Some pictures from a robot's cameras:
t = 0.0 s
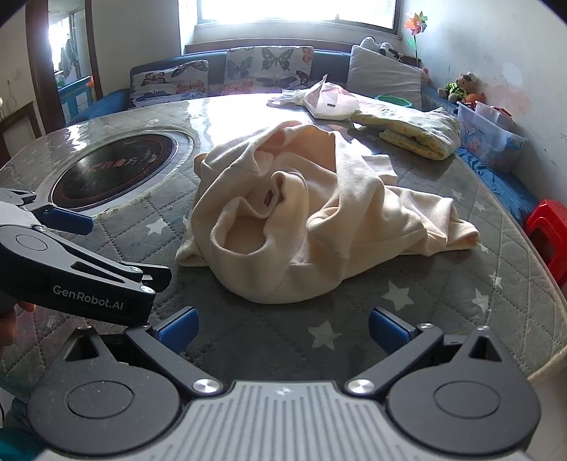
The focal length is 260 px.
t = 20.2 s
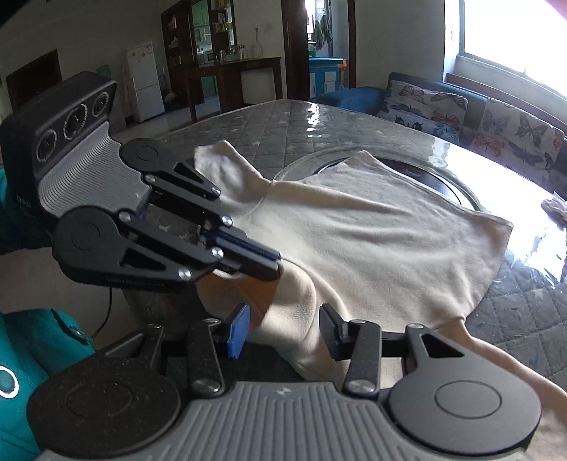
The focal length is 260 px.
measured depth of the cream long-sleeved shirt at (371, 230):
29 cm.
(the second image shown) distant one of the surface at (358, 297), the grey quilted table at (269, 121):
The grey quilted table at (269, 121).
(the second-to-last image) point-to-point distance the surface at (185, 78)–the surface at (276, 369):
194 cm.
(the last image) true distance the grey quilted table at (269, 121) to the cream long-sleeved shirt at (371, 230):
48 cm.
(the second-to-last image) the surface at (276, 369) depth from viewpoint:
15 cm.
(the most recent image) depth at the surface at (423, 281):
23 cm.
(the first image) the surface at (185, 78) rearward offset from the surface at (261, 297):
130 cm.
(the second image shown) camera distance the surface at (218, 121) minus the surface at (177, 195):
50 cm.
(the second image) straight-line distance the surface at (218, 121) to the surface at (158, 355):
73 cm.
